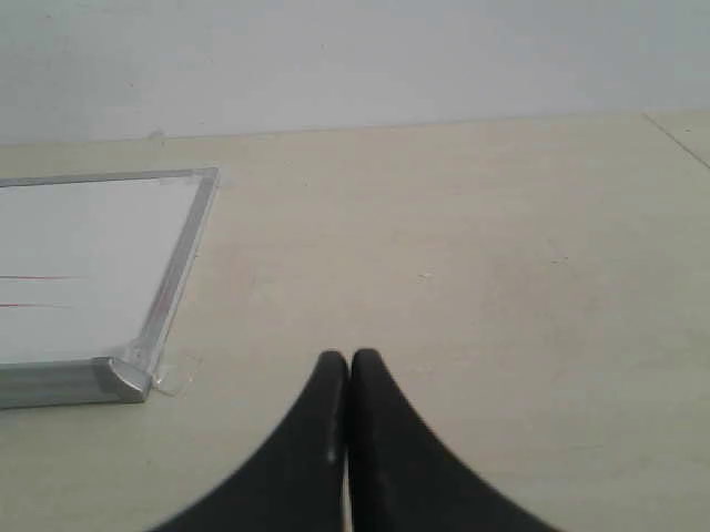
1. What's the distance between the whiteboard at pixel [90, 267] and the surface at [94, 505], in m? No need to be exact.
0.21 m
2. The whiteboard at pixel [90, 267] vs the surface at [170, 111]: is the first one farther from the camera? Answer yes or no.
no
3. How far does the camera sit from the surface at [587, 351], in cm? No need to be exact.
35 cm
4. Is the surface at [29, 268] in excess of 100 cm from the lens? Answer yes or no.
no
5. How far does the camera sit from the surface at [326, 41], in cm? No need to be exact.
62 cm
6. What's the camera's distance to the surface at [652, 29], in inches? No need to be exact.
24 in
